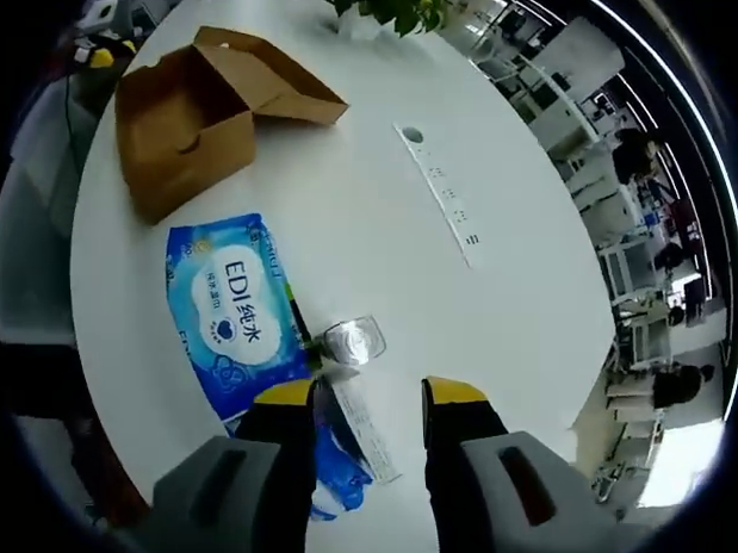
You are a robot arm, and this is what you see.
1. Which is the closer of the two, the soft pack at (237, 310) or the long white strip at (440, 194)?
the soft pack
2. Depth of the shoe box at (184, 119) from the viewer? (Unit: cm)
25.5 centimetres
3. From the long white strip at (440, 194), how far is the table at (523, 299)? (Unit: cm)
22.7 centimetres
